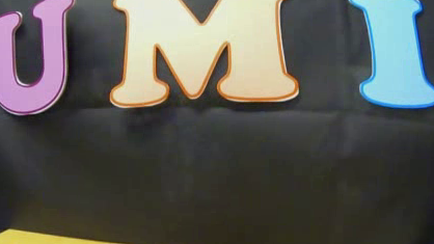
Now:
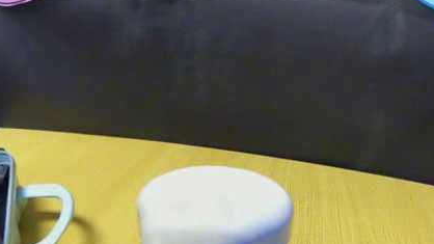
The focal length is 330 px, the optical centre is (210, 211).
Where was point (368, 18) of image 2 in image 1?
[323, 126]
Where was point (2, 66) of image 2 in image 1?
[14, 172]
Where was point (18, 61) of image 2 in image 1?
[28, 169]
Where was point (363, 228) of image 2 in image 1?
out of view
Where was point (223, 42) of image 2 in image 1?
[205, 160]
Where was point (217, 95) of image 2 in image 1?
[203, 204]
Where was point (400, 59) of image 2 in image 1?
[352, 159]
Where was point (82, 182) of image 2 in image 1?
out of view
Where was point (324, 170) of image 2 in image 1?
out of view
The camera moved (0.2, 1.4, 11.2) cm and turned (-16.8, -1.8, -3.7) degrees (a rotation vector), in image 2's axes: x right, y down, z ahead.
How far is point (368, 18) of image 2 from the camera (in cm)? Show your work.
In image 1: (323, 126)
Lens distortion: too large to triangulate
Depth ≈ 37.7 cm
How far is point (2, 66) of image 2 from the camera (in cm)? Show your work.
In image 1: (14, 172)
Lens distortion: too large to triangulate
Depth ≈ 55.3 cm
